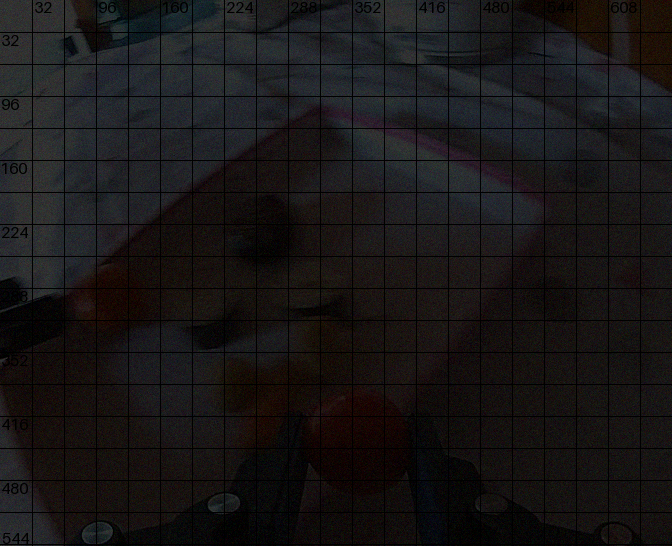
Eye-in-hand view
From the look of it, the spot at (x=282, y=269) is 0.240m from the camera.
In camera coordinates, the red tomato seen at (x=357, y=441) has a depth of 0.099m.
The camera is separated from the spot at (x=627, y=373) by 0.177m.
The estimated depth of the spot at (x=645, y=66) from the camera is 0.306m.
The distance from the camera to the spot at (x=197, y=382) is 0.203m.
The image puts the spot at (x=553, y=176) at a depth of 0.262m.
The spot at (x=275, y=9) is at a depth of 0.517m.
